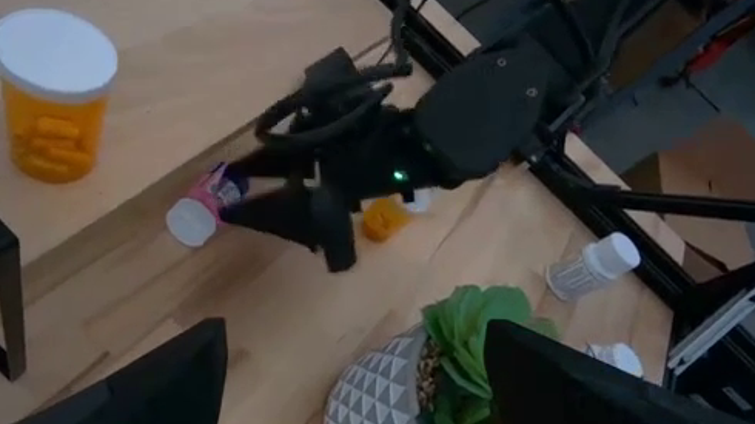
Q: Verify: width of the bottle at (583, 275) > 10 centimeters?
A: No.
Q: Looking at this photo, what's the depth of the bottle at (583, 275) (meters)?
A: 0.578 meters.
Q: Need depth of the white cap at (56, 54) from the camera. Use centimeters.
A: 19.7 centimeters.
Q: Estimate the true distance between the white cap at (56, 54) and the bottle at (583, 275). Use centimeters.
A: 57.1 centimeters.
